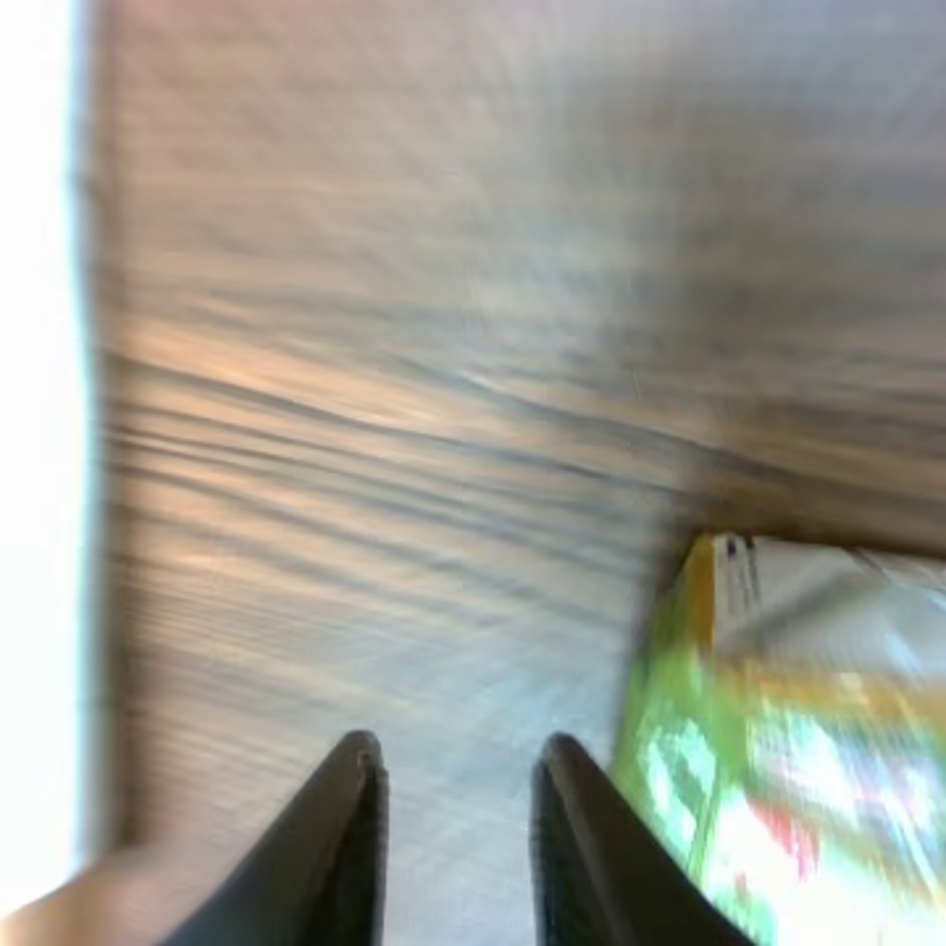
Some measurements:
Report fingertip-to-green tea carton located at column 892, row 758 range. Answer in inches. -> 2.7
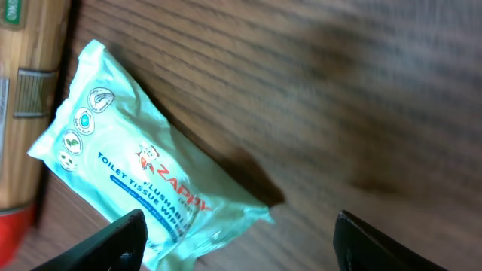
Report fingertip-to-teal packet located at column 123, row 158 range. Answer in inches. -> 2.6
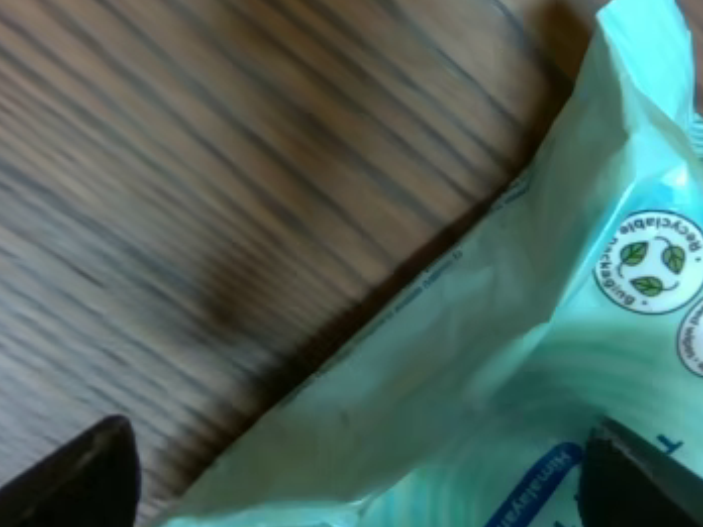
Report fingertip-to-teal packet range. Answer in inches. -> 1.9
